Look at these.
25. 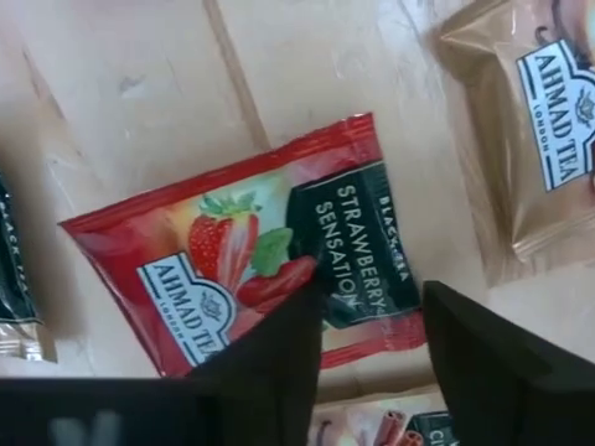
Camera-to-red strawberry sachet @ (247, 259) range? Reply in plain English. Depth: 9.4 cm.
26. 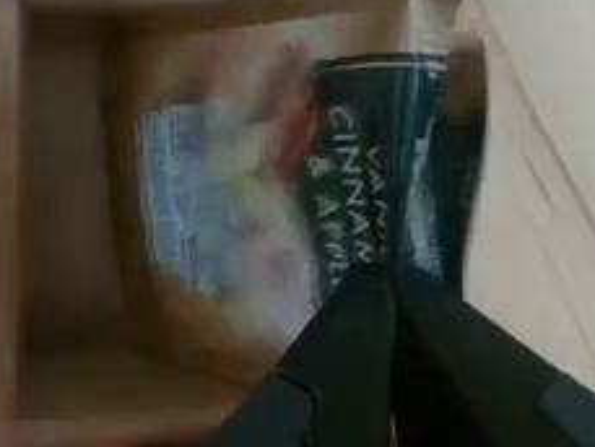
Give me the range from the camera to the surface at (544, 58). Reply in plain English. 22.4 cm from the camera.
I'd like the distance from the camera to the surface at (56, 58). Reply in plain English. Its depth is about 17.8 cm.
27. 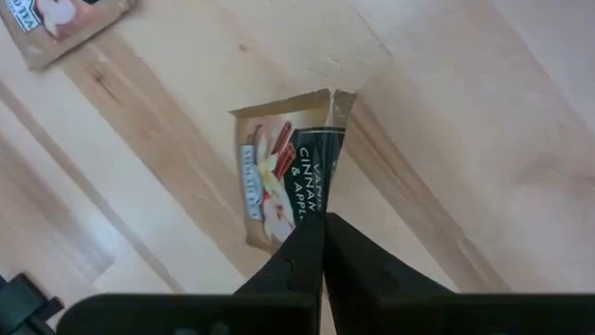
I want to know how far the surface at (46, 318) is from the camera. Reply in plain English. 22.0 cm or so.
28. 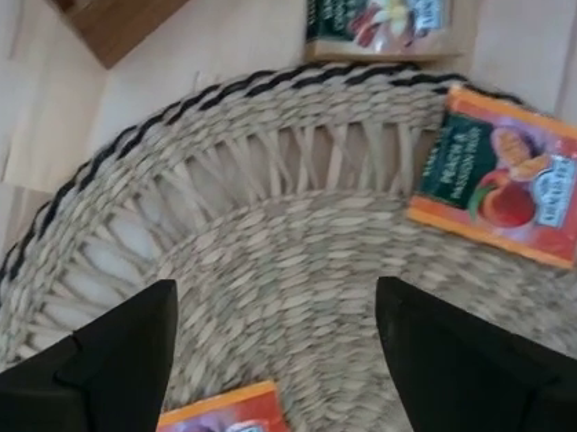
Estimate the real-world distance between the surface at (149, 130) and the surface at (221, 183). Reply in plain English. I'd say 4.4 cm.
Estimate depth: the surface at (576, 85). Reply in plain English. About 23.3 cm.
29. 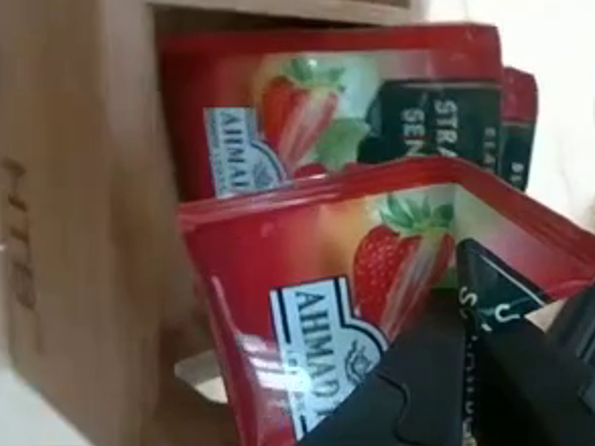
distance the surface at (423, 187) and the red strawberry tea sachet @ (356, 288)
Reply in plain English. The distance is about 1.9 cm.
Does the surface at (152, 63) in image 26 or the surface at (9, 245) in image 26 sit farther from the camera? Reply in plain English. The surface at (152, 63) in image 26 is the farther one.
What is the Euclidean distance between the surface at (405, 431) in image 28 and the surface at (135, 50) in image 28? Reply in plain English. Straight line: 22.3 cm.
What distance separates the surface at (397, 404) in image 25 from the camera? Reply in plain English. 11.9 cm.
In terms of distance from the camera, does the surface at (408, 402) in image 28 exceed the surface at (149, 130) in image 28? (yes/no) No.
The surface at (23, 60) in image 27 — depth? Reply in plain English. Roughly 17.9 cm from the viewpoint.
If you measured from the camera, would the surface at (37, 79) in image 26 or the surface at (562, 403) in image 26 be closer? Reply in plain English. That would be the surface at (562, 403) in image 26.
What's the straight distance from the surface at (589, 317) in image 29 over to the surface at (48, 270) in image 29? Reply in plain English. Straight line: 29.6 cm.
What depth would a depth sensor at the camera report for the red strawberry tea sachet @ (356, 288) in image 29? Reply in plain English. I'd estimate 10.1 cm.
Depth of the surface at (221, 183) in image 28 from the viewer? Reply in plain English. The surface at (221, 183) in image 28 sits about 21.0 cm away.
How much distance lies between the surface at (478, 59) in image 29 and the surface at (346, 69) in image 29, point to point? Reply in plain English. The distance is about 2.6 cm.
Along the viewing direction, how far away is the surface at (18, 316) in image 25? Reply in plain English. About 11.2 cm from the camera.
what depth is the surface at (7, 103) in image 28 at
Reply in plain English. Maybe 21.2 cm.
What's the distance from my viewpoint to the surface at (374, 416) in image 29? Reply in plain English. The surface at (374, 416) in image 29 sits about 6.5 cm away.
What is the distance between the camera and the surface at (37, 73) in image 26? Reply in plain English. Maybe 17.7 cm.
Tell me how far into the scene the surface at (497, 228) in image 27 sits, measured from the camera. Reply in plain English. Its depth is about 16.2 cm.
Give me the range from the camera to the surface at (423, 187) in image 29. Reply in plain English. I'd say 9.8 cm.
